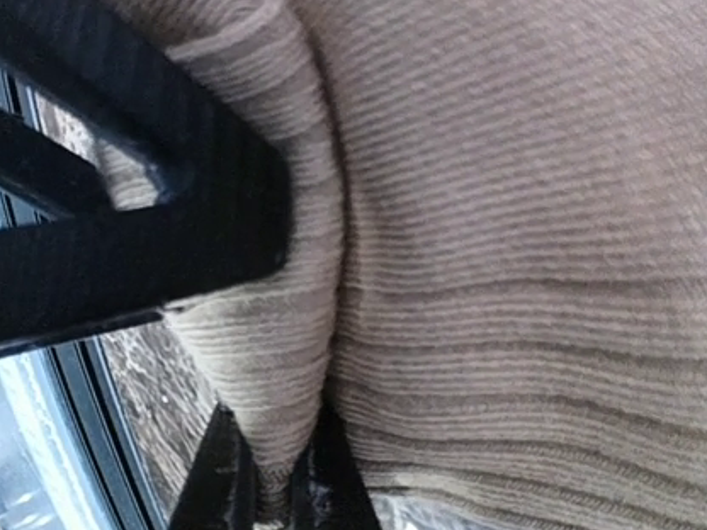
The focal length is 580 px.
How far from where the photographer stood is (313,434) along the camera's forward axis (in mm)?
72

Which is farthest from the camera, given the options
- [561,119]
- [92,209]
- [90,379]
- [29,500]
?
[29,500]

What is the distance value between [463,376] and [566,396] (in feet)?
0.045

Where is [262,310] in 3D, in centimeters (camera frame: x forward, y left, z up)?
(6.9, 1.1, -0.5)

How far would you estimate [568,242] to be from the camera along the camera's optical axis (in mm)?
62

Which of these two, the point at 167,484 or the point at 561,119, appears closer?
the point at 561,119

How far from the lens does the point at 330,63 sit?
0.070 metres

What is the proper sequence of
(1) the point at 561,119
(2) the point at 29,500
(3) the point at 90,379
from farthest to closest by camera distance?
(2) the point at 29,500, (3) the point at 90,379, (1) the point at 561,119

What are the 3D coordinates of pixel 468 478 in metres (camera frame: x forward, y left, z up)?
(0.080, -0.017, -0.031)

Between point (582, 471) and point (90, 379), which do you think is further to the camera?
point (90, 379)

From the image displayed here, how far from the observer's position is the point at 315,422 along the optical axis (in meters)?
0.074

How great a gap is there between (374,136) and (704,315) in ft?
0.144

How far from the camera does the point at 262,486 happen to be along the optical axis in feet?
0.224

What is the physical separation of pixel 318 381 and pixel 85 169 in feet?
0.160

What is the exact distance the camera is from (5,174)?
7.5 centimetres

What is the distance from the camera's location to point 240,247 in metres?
0.064

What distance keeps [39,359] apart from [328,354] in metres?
0.163

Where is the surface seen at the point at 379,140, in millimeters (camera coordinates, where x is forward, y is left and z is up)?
(70, -3, 15)

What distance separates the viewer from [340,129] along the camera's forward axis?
73mm

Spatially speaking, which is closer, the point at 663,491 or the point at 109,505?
the point at 663,491

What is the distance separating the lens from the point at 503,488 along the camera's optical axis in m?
0.078

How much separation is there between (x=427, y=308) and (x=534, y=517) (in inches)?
1.40
